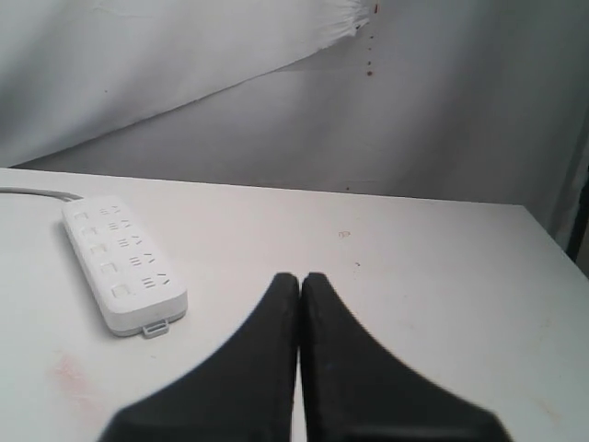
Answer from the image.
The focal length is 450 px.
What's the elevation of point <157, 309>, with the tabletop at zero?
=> 2.1 centimetres.
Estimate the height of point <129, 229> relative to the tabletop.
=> 2.7 centimetres.
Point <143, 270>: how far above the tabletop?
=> 2.8 centimetres.
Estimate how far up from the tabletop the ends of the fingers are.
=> 20.4 centimetres.
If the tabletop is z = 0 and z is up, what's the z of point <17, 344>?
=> 0.0 centimetres.
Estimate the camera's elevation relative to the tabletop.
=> 28.4 centimetres.
